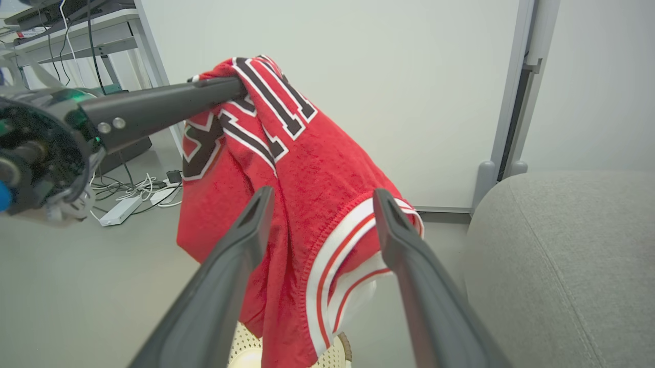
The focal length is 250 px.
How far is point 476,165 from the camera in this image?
70.2cm

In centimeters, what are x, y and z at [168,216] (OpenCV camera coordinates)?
(-68.8, 15.2, 108.6)

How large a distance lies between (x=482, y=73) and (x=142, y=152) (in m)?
2.281

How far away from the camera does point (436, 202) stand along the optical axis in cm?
79.1

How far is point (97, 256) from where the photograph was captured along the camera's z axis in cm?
90.9

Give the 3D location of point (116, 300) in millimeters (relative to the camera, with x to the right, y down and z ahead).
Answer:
(-622, 354, 721)

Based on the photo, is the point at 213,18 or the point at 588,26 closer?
the point at 588,26

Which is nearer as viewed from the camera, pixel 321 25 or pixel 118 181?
pixel 321 25

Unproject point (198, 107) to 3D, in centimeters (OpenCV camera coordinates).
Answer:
(-6.6, -3.9, 12.9)

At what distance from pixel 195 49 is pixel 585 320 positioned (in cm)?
95.2

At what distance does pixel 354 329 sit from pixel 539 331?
40.5cm

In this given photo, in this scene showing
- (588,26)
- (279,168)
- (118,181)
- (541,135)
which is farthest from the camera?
(118,181)

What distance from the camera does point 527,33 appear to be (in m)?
0.523

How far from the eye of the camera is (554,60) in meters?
0.533

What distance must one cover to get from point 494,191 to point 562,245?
0.601ft

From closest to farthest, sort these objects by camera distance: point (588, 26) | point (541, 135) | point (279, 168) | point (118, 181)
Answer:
point (279, 168)
point (588, 26)
point (541, 135)
point (118, 181)

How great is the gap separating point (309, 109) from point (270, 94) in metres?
0.023

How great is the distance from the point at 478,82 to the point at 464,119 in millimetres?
95

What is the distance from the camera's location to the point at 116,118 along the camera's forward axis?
10.2cm

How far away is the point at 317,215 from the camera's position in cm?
13.1

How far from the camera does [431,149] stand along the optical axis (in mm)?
708

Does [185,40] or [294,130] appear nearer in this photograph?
[294,130]

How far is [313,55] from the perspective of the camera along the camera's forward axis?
0.654 meters
